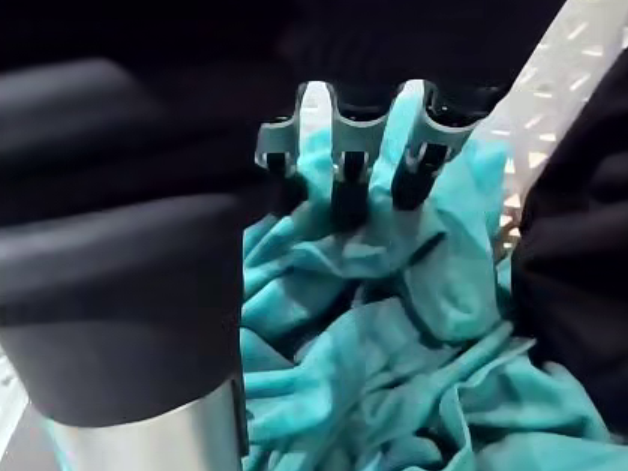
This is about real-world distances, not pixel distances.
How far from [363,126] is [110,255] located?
0.097 metres

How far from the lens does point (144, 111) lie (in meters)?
0.046

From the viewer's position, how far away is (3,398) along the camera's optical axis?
0.399 feet

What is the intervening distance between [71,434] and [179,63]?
4.8 cm

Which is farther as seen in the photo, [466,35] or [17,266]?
[466,35]

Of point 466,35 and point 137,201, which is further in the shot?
point 466,35

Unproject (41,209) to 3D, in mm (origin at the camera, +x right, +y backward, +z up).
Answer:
(-28, -46, 3)

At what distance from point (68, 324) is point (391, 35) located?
5.6 cm

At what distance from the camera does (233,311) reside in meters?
0.061

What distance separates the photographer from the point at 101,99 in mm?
44

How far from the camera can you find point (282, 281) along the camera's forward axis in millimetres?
150

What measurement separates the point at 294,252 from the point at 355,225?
22 mm

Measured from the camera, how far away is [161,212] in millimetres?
48

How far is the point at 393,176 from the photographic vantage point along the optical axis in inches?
6.05

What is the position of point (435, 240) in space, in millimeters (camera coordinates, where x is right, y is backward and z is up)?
(39, -154, -2)

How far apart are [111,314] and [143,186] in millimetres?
15

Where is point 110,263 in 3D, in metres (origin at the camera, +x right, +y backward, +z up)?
(-0.021, -0.046, -0.003)

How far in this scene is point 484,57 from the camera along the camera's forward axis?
7.8 cm

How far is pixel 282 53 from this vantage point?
0.191 feet

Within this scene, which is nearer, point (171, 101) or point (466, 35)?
point (171, 101)
